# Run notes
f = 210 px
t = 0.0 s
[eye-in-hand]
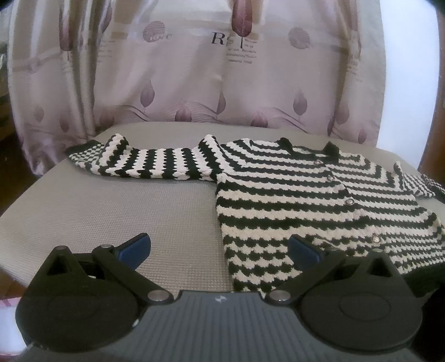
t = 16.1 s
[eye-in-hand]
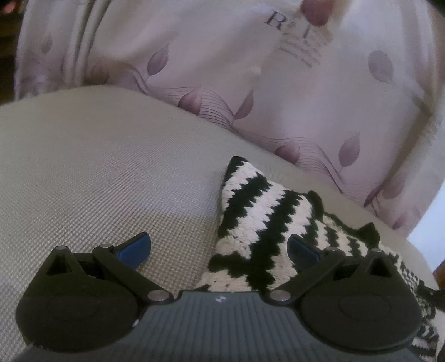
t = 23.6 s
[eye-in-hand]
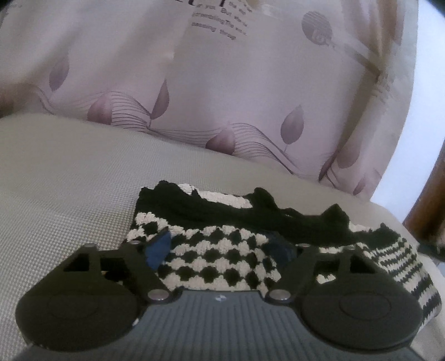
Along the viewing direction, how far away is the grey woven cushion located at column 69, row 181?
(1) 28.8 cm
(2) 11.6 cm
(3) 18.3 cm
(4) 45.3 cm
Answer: 3
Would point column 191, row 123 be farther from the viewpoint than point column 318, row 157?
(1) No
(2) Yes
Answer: 1
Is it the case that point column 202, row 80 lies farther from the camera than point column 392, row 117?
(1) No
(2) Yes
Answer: 1
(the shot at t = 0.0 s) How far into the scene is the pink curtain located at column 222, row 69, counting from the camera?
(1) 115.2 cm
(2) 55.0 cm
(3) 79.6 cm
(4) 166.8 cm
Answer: 2
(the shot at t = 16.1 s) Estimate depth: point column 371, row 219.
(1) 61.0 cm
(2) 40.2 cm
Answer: 2
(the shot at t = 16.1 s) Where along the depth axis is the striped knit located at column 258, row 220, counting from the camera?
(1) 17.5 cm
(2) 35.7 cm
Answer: 1
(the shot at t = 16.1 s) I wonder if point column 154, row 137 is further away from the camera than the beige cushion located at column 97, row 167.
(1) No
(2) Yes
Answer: 2
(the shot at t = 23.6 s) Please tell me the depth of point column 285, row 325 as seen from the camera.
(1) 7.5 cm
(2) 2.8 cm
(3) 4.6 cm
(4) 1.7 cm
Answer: 3
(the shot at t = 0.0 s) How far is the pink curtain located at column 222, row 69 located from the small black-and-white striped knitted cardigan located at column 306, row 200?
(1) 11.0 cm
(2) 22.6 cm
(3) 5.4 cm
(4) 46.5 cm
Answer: 4
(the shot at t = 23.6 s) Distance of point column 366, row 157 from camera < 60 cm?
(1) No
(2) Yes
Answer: 2
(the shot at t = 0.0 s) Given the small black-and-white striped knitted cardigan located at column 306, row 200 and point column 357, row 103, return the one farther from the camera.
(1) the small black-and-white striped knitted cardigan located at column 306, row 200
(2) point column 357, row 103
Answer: 2
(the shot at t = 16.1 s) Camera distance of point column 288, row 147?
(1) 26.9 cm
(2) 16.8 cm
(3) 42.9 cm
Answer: 3
